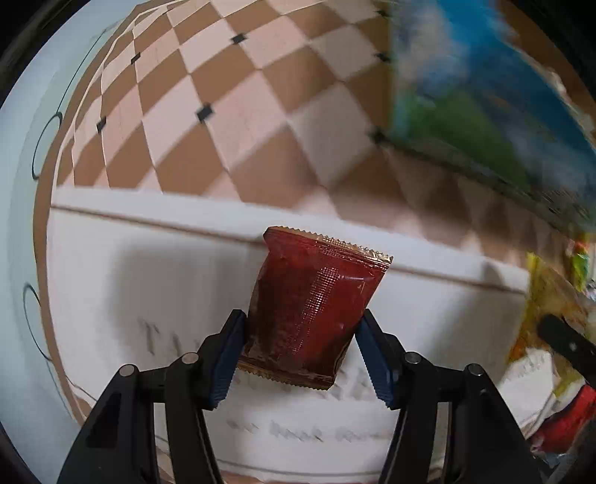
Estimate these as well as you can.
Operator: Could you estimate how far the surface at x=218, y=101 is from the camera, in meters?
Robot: About 0.105 meters
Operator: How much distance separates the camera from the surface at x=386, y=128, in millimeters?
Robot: About 110 millimeters
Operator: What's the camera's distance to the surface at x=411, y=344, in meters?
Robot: About 0.113 meters
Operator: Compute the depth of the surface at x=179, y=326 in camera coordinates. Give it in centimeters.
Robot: About 11.5 centimeters
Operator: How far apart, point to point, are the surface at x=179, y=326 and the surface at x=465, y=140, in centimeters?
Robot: About 19.3 centimeters
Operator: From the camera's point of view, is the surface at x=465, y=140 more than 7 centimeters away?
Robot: Yes
